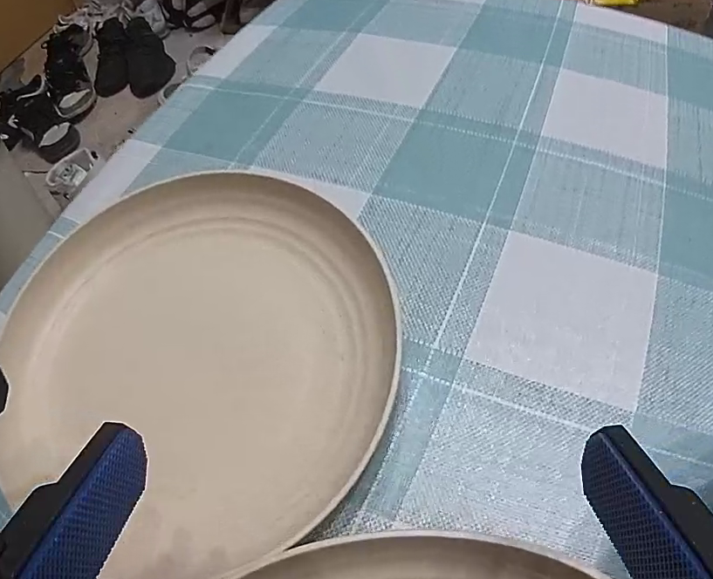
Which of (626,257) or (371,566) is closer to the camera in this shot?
(371,566)

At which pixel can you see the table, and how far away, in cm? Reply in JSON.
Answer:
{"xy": [601, 115], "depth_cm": 29.0}

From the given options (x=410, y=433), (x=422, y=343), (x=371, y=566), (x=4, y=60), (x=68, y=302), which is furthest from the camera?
(x=4, y=60)

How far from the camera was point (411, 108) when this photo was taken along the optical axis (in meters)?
0.312

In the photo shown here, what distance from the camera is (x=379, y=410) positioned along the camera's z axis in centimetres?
19.2

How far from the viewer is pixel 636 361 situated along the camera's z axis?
20.5 centimetres

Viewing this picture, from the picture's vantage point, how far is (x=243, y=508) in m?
0.194

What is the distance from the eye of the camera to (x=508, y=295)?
0.232 meters

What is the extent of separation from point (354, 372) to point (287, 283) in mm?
57

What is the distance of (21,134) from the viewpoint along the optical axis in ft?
3.694

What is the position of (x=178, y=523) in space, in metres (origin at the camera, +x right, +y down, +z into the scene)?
(-0.072, 0.095, 0.194)

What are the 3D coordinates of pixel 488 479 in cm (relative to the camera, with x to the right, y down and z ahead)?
(5.0, 7.2, 19.0)

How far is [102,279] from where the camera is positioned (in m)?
0.256

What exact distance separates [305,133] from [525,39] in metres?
0.178

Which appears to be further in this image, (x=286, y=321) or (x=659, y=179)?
(x=659, y=179)

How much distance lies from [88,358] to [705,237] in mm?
316

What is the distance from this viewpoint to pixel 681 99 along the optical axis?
0.960 ft

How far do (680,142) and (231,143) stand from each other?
0.902 feet
